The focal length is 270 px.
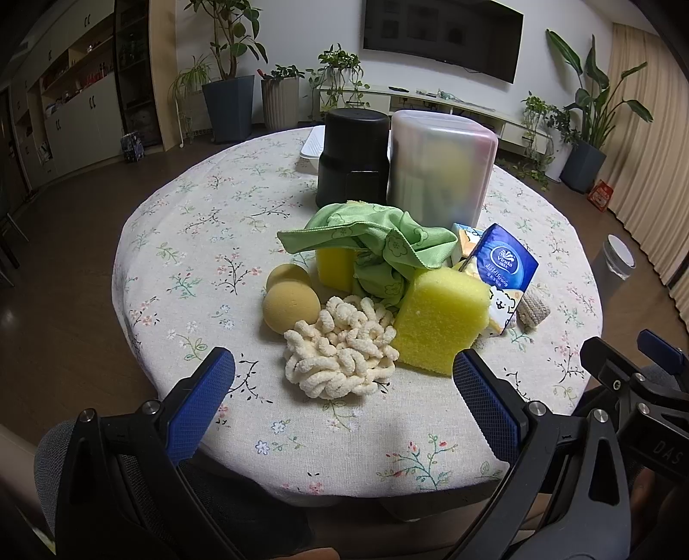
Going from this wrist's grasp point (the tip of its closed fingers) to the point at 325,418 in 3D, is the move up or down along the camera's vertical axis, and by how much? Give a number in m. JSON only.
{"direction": "down", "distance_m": 0.053}

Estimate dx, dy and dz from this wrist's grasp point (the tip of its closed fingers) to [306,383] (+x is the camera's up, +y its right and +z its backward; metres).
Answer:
(-0.025, -0.019, -0.007)

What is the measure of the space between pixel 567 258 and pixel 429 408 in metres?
0.315

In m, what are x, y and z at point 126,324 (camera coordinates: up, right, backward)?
(-0.050, -0.218, -0.201)

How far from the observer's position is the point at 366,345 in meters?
0.149

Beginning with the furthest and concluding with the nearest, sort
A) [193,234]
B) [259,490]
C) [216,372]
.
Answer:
[193,234]
[259,490]
[216,372]

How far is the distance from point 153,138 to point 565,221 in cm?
281.1

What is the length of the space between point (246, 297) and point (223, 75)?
215.9 cm

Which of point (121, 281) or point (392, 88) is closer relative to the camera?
point (121, 281)

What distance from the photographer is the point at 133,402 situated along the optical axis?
0.554 m

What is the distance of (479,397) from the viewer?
7.9 cm

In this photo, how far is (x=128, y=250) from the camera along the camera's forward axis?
247mm

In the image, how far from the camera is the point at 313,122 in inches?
73.71

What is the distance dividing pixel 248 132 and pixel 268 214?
202.8cm

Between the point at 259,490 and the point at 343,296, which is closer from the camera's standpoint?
the point at 259,490

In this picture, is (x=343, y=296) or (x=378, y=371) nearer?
(x=378, y=371)

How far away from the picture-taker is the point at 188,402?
6.8 centimetres

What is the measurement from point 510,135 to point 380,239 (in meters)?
2.315

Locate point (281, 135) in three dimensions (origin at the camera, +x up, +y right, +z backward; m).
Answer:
(0.307, -0.133, -0.517)

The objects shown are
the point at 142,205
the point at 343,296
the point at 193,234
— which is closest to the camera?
the point at 343,296

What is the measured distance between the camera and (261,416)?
14.5cm

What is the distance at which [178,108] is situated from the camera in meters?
1.636

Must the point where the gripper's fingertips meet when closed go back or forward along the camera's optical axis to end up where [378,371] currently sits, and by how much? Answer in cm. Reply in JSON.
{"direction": "forward", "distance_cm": 2.4}

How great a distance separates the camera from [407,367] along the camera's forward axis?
17.5cm

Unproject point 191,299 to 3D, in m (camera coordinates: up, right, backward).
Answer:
(-0.021, -0.133, -0.207)

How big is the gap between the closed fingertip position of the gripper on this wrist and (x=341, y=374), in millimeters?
25

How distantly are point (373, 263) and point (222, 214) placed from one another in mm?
212
